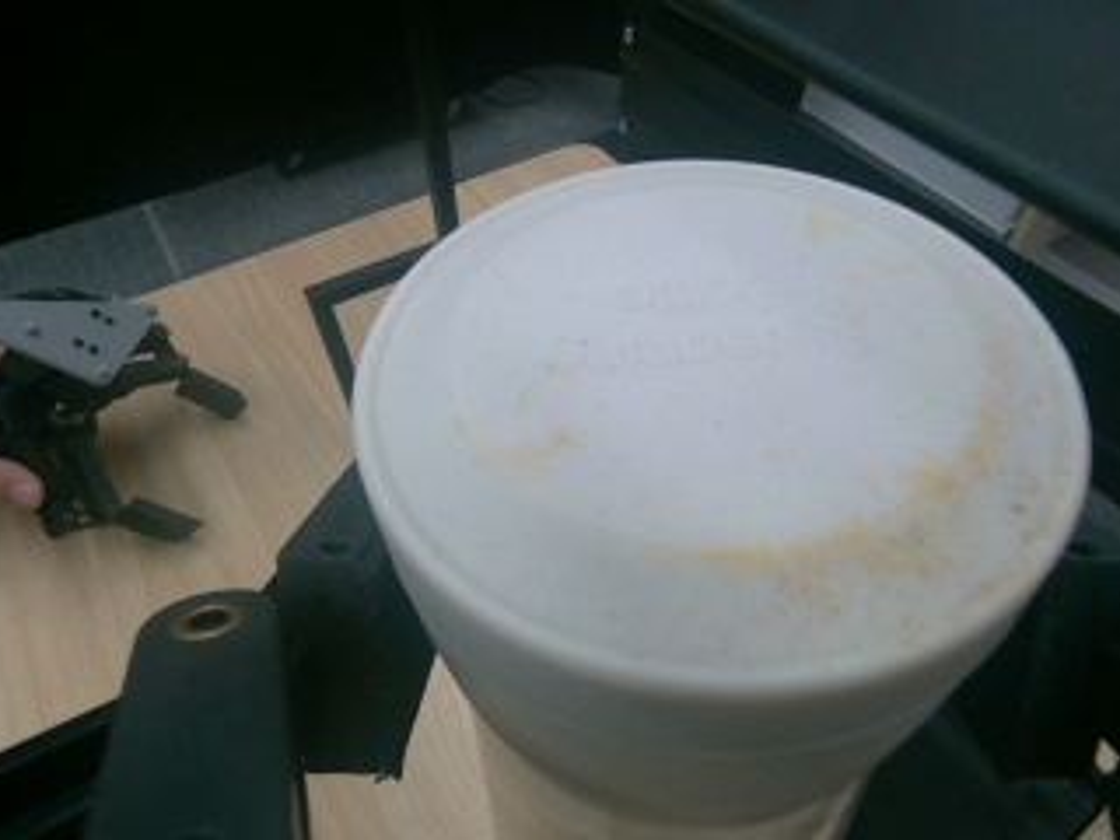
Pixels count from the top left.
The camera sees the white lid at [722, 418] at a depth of 6 cm.
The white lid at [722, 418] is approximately 6 cm in width.
